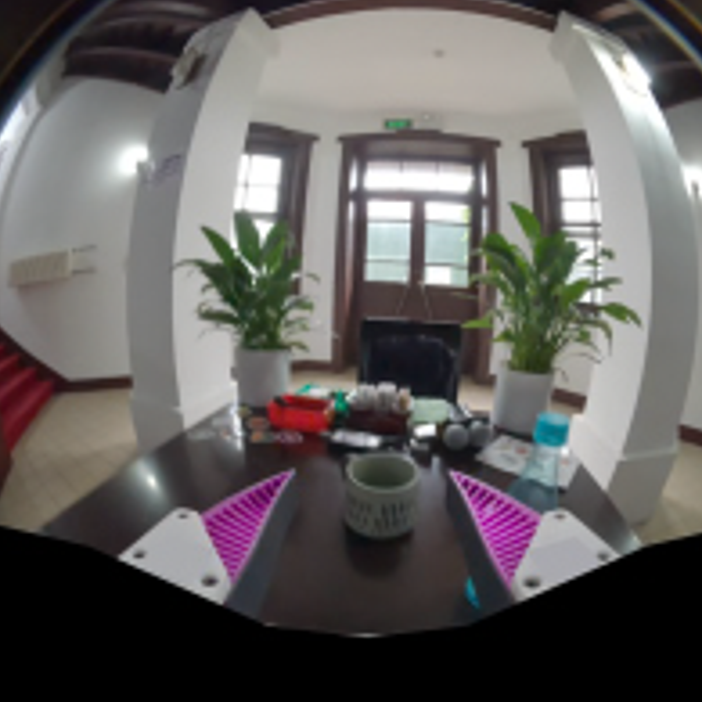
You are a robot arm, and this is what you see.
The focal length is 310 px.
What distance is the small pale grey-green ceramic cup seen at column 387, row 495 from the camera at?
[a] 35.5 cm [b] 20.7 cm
[a]
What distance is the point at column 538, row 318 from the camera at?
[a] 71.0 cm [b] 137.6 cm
[a]
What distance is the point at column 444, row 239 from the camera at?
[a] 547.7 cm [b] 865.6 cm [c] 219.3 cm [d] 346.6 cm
[d]
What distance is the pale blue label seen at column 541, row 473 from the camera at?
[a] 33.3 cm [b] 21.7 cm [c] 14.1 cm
[b]
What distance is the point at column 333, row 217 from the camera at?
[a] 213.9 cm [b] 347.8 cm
[b]
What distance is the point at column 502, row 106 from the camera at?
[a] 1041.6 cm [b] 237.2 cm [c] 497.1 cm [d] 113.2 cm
[b]
